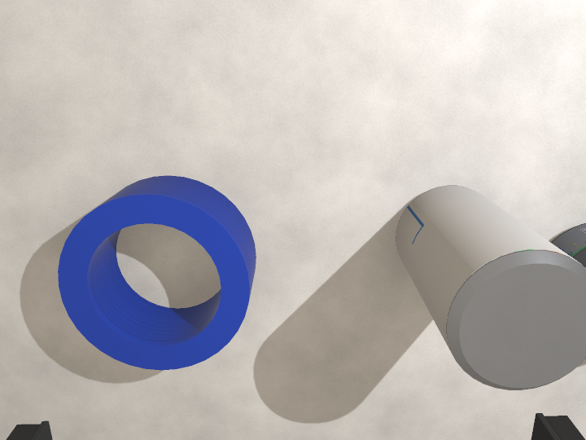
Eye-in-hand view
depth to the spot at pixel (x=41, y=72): 29.5 centimetres.
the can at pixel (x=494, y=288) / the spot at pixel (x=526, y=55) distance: 16.2 centimetres.
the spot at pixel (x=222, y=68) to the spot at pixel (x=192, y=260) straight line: 12.4 centimetres.
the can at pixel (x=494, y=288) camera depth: 20.1 centimetres.
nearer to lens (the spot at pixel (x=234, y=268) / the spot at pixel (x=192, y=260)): The spot at pixel (x=234, y=268).
